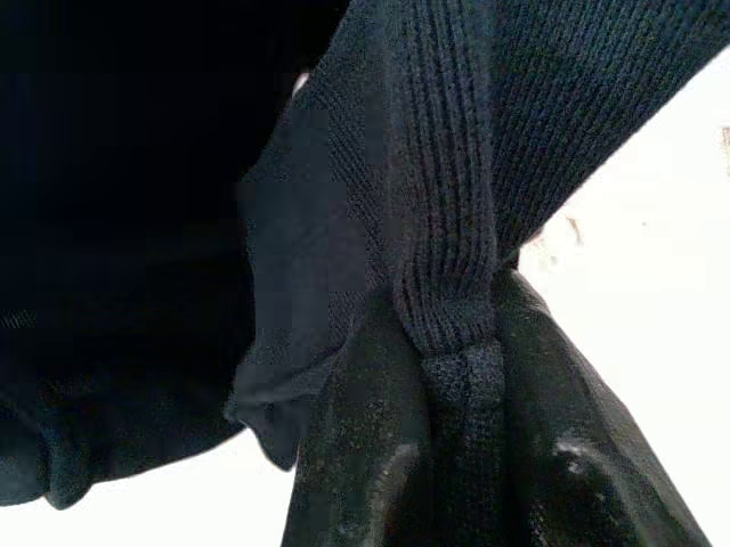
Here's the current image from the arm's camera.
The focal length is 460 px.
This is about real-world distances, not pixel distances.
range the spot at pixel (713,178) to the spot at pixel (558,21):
998 millimetres.
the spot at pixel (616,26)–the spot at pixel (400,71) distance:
32 millimetres.
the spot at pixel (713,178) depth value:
847 millimetres.
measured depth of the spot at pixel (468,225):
65 millimetres.
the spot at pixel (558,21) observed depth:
69 millimetres.
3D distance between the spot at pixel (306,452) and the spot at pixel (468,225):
38 millimetres.
